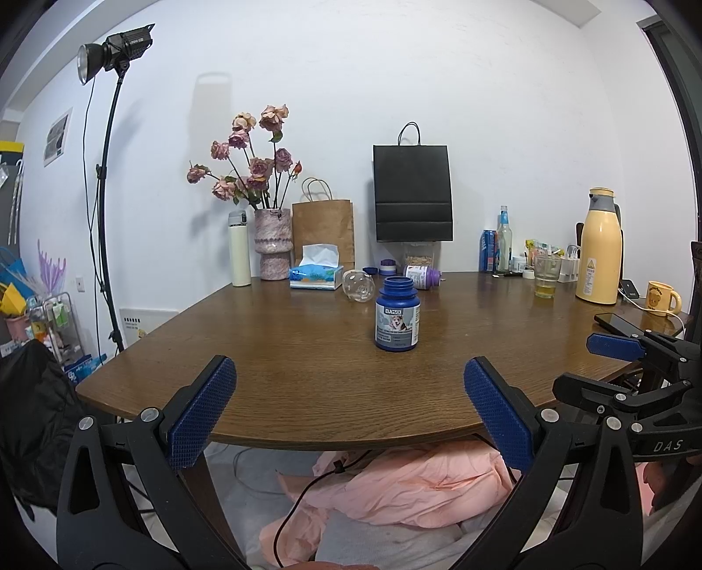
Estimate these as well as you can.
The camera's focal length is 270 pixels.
[request] I want to know how far the open blue bottle is from the camera. Report lengths in centimetres. If something is missing from the image, reply "N/A".
[reply] 35.3 cm
[request] What's the distance from my viewpoint to the purple bottle at pixel column 422, row 276, in centimetres? If something is missing from the image, reply "N/A".
[reply] 68.9 cm
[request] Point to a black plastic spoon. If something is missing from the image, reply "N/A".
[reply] N/A
[request] Find the brown table and give the pixel. If something is missing from the image, reply "N/A".
[reply] column 285, row 373
